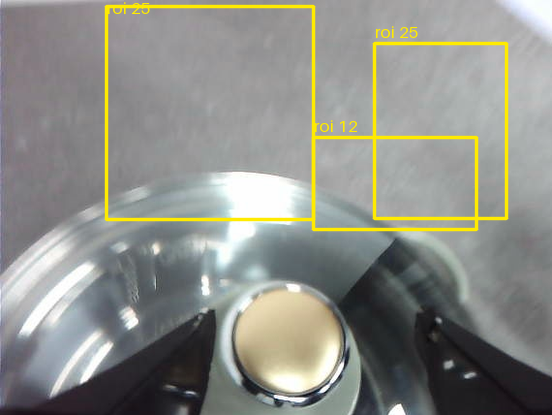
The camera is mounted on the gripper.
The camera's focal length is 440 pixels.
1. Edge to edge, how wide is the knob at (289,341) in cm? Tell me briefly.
Best guess: 4.0 cm.
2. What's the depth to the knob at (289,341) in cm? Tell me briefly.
Maybe 15.7 cm.
